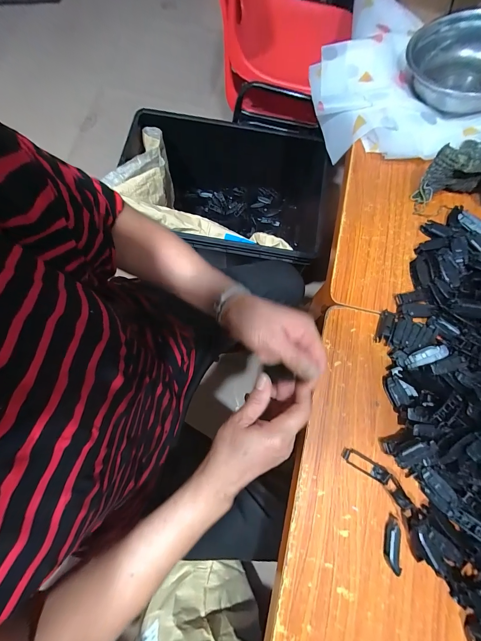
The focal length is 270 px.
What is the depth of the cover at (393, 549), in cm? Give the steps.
Edge pixels: (391, 514), (392, 572)
True span ≈ 6.7 cm
Apparent span = √((392 − 391)² + (572 − 514)²) = 58 px
Distance from the camera = focal length × true span / apparent span = 270 × 6.7 / 58 = 31.2 cm
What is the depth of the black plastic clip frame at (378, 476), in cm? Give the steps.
Edge pixels: (345, 448), (414, 508)
True span ≈ 11.4 cm
Apparent span = √((414 − 345)² + (508 − 448)²) = 91 px
Distance from the camera = focal length × true span / apparent span = 270 × 11.4 / 91 = 33.8 cm
